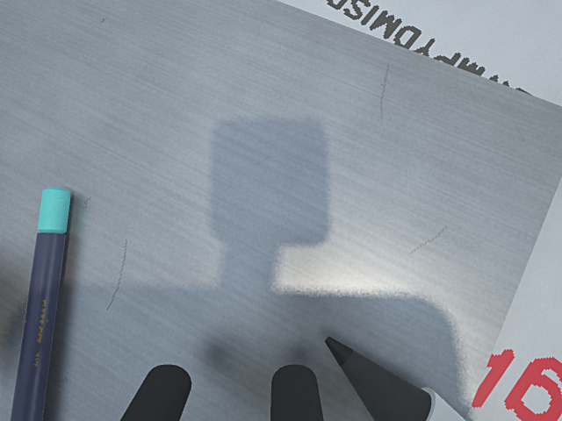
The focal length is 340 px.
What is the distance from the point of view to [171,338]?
0.308 ft

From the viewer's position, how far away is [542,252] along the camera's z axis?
0.303 feet

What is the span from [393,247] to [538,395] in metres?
0.05

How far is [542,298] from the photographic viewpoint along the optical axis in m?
0.09

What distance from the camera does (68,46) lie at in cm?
11.7

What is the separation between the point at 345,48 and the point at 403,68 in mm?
19

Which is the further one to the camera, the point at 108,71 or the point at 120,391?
the point at 108,71

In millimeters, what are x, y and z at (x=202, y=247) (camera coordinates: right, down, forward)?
(-23, 11, 98)

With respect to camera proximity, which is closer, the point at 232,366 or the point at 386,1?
the point at 232,366

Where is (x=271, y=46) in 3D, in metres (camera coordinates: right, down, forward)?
(-0.003, -0.053, 0.110)

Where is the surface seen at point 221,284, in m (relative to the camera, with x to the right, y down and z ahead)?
(-0.017, 0.021, 0.096)

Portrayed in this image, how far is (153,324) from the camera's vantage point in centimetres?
9.5

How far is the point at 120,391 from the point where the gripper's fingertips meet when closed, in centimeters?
3.8

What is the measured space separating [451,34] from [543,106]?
3.5cm

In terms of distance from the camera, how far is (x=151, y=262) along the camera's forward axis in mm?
99

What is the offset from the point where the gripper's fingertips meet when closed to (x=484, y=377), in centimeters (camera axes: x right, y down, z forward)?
(6.4, 0.5, 1.1)

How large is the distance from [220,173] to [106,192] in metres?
0.04

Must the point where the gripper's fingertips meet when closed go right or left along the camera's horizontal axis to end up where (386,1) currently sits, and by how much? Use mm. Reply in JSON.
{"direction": "right", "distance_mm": 46}

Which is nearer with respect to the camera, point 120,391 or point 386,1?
point 120,391

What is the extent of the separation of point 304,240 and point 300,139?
31mm

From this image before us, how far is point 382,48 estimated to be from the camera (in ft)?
0.35

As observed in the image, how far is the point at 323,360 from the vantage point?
0.09 meters

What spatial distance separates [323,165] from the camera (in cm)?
10.0

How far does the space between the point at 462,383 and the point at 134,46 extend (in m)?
0.14
